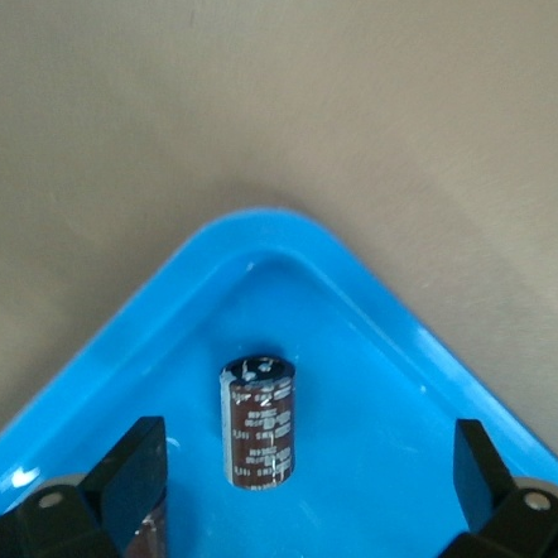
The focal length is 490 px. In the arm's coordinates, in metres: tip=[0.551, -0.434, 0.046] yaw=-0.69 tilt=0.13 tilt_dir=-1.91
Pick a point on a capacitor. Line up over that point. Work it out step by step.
Capacitor: pixel (256, 384)
Where the gripper would land: (312, 382)
Offset right in the image ≈ -0.019 m
Offset up in the image ≈ 0.014 m
Image right, in the arm's axes = (cos(yaw), sin(yaw)) = (cos(-0.69), sin(-0.69)) = (0.771, -0.637)
Image up, in the arm's axes = (-sin(yaw), cos(yaw)) = (0.637, 0.771)
Move = offset right × image right + offset up × image up = -0.019 × (0.771, -0.637) + 0.014 × (0.637, 0.771) = (-0.006, 0.023) m
Goal = tip + move = (0.551, -0.434) + (-0.006, 0.023) = (0.545, -0.411) m
Length of the move = √((-0.006)² + 0.023²) = 0.024 m
Lined up to begin with (within 0.02 m)? 0.024 ≥ 0.02, so no
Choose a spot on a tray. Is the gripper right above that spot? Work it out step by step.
Tray: pixel (263, 280)
Where the gripper would land: (312, 382)
Offset right in the image ≈ -0.018 m
Offset up in the image ≈ 0.046 m
Image right, in the arm's axes = (cos(yaw), sin(yaw)) = (cos(-0.69), sin(-0.69)) = (0.771, -0.637)
Image up, in the arm's axes = (-sin(yaw), cos(yaw)) = (0.637, 0.771)
Move = offset right × image right + offset up × image up = -0.018 × (0.771, -0.637) + 0.046 × (0.637, 0.771) = (0.015, 0.047) m
Goal = tip + move = (0.551, -0.434) + (0.015, 0.047) = (0.566, -0.387) m
Length of the move = √(0.015² + 0.047²) = 0.049 m
Lined up (within 0.02 m)? 0.049 ≥ 0.02, so no
